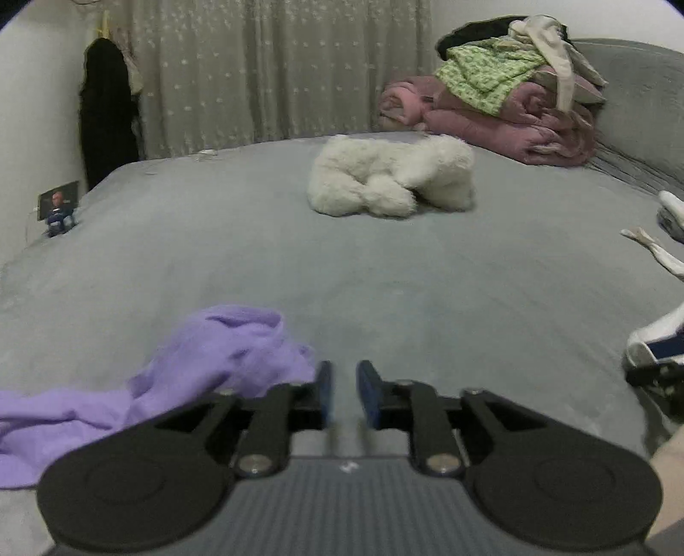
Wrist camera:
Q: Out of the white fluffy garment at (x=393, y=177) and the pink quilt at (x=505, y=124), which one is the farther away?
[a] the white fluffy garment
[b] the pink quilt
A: b
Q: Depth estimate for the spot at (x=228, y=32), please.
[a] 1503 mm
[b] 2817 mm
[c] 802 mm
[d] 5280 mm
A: a
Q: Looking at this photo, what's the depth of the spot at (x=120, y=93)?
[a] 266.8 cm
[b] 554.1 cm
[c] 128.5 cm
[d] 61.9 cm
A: c
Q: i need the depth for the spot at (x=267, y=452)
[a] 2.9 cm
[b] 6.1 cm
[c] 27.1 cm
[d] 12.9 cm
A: b
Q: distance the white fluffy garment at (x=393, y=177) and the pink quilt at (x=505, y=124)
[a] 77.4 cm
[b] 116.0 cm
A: a
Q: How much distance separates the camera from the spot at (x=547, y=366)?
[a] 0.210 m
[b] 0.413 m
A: a
